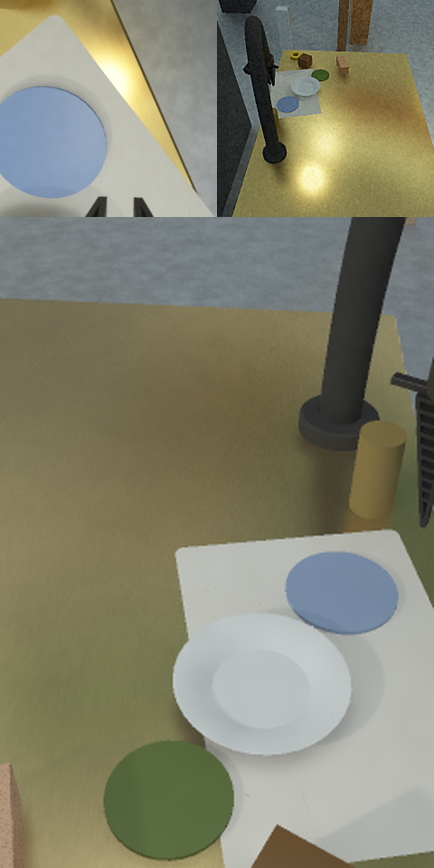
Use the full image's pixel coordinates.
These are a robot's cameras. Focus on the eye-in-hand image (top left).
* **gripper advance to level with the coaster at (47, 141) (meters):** 0.095
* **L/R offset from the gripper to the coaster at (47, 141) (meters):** left by 0.062
